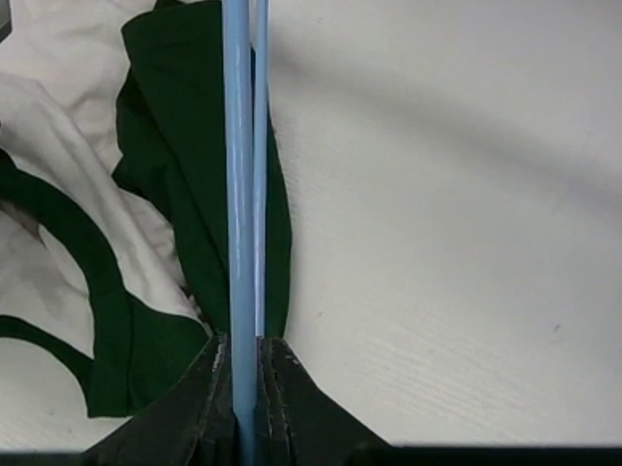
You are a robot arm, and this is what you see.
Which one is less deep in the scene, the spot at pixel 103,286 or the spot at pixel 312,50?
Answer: spot at pixel 103,286
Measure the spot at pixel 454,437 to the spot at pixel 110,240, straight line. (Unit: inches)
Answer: 9.9
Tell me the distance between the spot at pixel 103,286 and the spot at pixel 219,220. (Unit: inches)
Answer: 3.4
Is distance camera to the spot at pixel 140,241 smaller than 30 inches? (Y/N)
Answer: Y.
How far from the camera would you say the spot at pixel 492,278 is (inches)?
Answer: 16.9
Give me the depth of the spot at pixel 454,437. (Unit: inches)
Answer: 16.1
